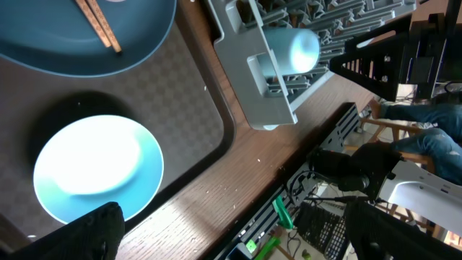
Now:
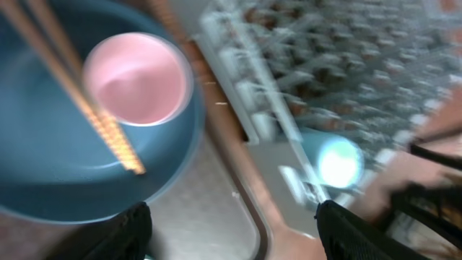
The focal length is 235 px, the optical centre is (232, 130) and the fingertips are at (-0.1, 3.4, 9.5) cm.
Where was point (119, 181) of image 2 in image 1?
[98, 56]
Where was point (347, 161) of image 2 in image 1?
[311, 50]
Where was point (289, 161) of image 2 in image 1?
[254, 49]
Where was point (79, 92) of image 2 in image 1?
out of view
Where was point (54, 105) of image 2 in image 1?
out of view
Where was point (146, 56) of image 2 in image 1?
out of view
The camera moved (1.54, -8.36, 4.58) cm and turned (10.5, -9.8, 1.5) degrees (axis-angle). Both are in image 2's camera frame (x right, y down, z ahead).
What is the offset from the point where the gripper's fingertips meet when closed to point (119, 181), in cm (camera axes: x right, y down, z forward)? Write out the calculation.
Same point in image 1: (98, 56)
Lens distortion: small
Without the rotation = (98, 56) rotated by (-10.5, 9.8, -1.5) degrees = (150, 108)
Parallax in y = 108 - 181 = -73 px
Pixels from centre = 108 - 130 = -22 px
Depth = (focal length * move down - pixels from centre * move ahead) / parallax = (235 * (-8.36) - (-22) * 4.58) / (-73) = (-1964.6 - (-100.76)) / (-73) = -1863.84 / (-73) = 25.5 cm
Right of the camera ~ -12.4 cm
Down from the camera ~ 5.6 cm
Offset = (right, down, depth) - fingertips = (-12.4, 5.6, 25.5) - (-0.1, 3.4, 9.5) = (-12.3, 2.2, 16.0) cm
Between the fingers? no
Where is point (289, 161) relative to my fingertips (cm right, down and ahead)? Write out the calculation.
Same point in image 1: (254, 49)
Lens distortion: small
Without the rotation = (254, 49) rotated by (-10.5, 9.8, -1.5) degrees = (292, 92)
Parallax in y = 92 - 161 = -69 px
Pixels from centre = 92 - 130 = -38 px
Depth = (focal length * move down - pixels from centre * move ahead) / parallax = (235 * (-8.36) - (-38) * 4.58) / (-69) = (-1964.6 - (-174.04)) / (-69) = -1790.56 / (-69) = 26.0 cm
Right of the camera = (x - centre x) * depth / focal length = (289 - 232) * 26.0 / 235 = 6.3 cm
Down from the camera = (y - centre y) * depth / focal length = (161 - 130) * 26.0 / 235 = 3.4 cm
Offset = (right, down, depth) - fingertips = (6.3, 3.4, 26.0) - (-0.1, 3.4, 9.5) = (6.4, 0.0, 16.5) cm
Between the fingers? no
